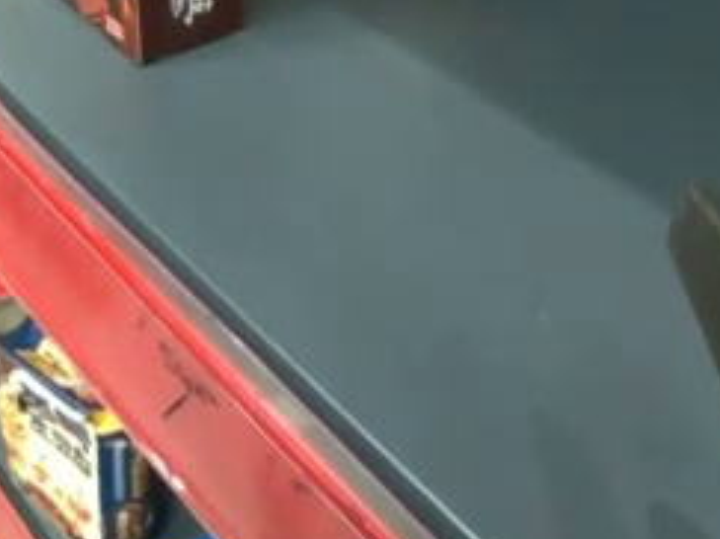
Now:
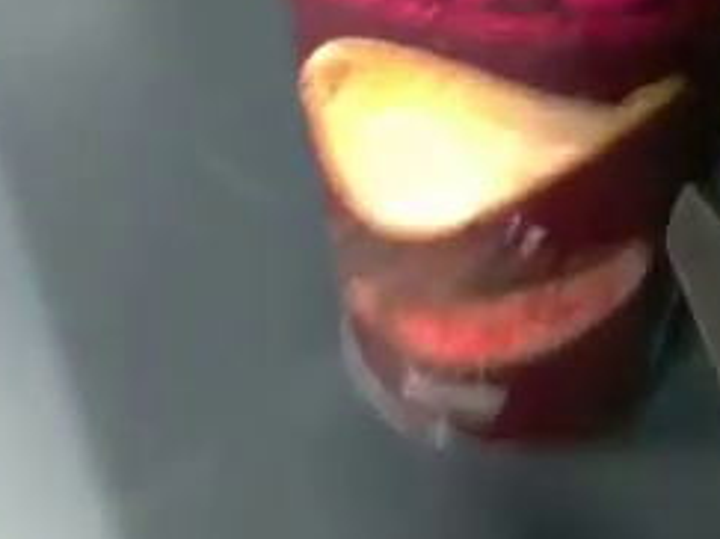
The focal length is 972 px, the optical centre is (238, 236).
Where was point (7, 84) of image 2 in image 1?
[528, 86]
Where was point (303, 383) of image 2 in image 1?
out of view
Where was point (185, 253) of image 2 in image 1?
out of view
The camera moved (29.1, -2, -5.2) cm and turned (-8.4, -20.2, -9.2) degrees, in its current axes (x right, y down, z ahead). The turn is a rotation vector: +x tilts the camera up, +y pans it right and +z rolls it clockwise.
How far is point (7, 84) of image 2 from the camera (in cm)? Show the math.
Match in image 1: (528, 86)
Lens distortion: small
Corrected for the turn = (528, 86) rotated by (8.4, 20.2, 9.2) degrees = (1025, -20)
Shift in x = 1025 - 7 = 1018 px
Pixels from centre = 1025 - 238 = 787 px
Depth = (focal length × move right - pixels from centre × move ahead) / shift = (972 × 29.1 - 787 × (-5.2)) / 1018 = (28285.2 - (-4092.4)) / 1018 = 32377.6 / 1018 = 31.8 cm
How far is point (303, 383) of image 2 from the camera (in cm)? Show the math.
Match in image 1: out of view, so can't triangulate
Estimated depth ≈ 22.7 cm
